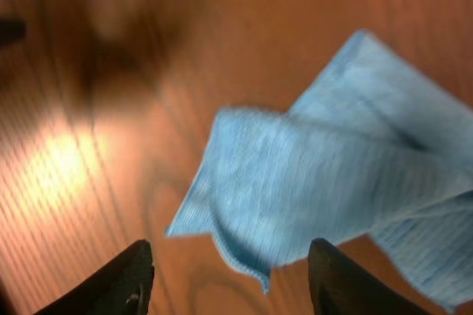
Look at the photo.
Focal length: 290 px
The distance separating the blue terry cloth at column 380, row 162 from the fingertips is 17.5 cm.
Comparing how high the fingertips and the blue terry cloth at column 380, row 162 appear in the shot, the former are lower.
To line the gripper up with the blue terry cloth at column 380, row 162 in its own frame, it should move 11.8 cm right and 2.4 cm down.
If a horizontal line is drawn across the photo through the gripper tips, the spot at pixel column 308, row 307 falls below it.
